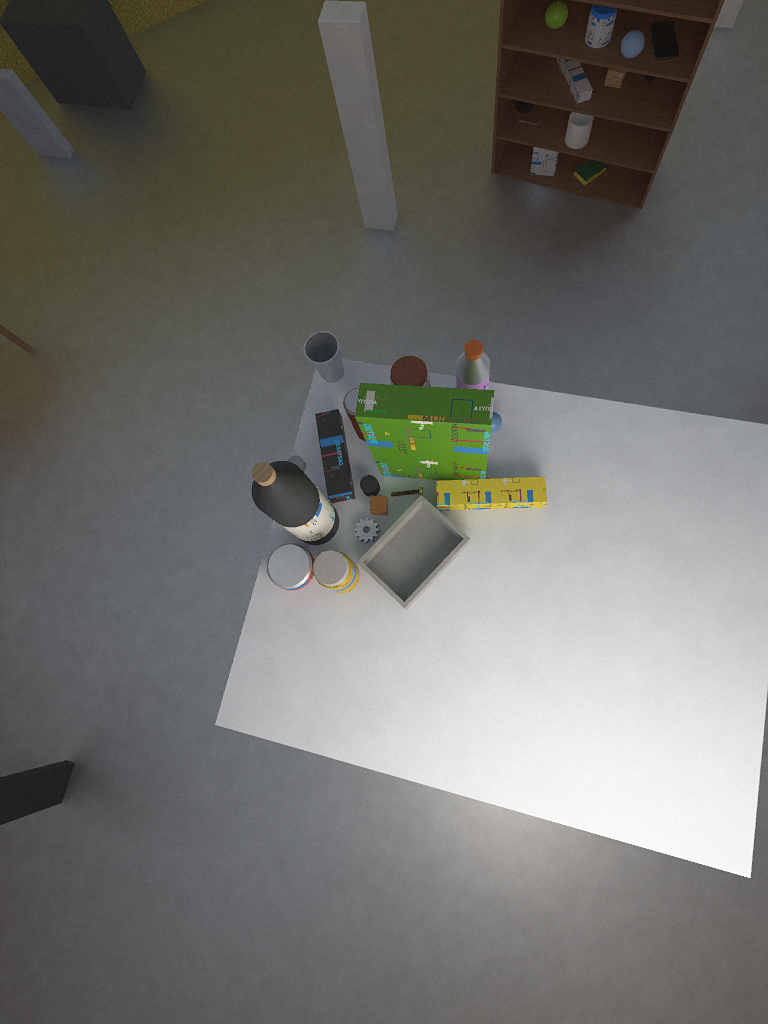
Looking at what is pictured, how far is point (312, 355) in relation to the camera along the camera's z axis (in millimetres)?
1124

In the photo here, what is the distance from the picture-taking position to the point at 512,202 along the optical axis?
230.2 cm

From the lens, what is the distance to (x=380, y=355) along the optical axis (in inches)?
87.22

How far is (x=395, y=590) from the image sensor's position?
1.051 meters

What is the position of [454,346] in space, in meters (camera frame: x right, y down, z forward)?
(0.265, -0.622, 2.183)

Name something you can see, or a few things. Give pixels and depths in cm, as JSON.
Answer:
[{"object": "bottle", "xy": [294, 502], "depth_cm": 86.1}, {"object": "gear", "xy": [367, 525], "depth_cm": 107.6}]

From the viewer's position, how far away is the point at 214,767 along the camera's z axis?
192.7cm

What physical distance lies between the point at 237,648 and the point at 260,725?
0.467 ft

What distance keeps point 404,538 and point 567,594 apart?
303 millimetres

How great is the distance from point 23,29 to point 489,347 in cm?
236.6

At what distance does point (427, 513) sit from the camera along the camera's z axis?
42.42 inches

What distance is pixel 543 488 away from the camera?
1026 mm

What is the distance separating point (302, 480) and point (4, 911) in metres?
2.043

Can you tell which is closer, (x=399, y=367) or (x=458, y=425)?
(x=458, y=425)

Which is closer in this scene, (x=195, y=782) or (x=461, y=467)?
(x=461, y=467)

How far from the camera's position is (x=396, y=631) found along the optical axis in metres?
1.036

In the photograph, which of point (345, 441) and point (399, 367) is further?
point (345, 441)

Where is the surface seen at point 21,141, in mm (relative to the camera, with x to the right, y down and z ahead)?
(-1710, -1748, 2739)
